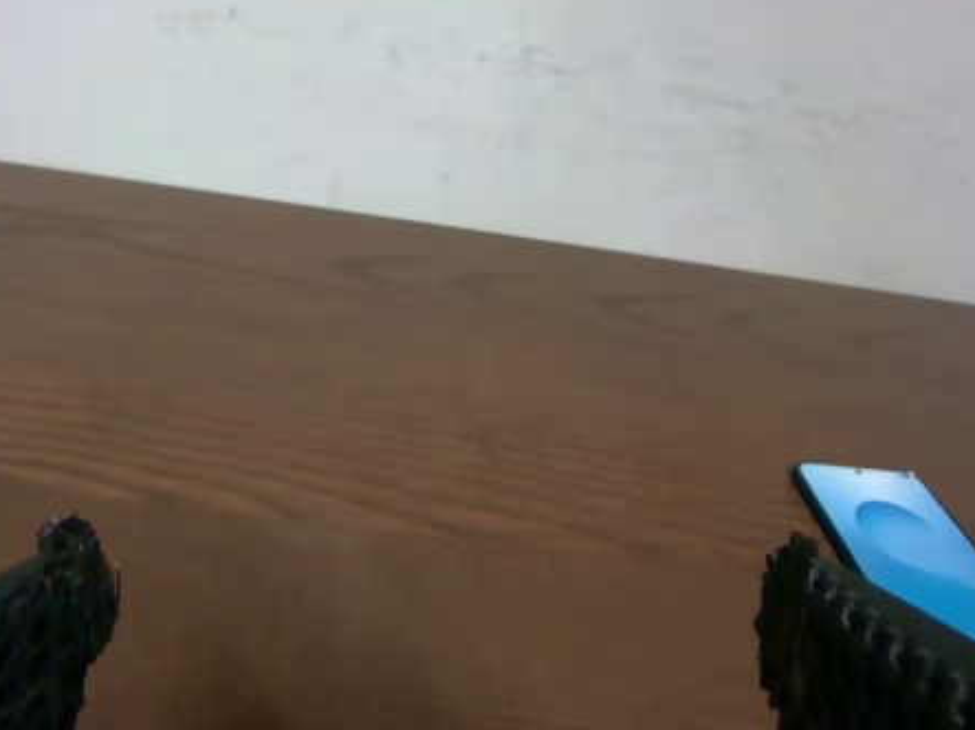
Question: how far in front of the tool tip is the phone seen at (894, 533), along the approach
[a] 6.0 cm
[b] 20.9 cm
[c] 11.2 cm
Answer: b

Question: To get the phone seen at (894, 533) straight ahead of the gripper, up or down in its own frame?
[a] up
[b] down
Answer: b

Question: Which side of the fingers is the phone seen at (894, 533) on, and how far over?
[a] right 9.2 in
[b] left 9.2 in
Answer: a

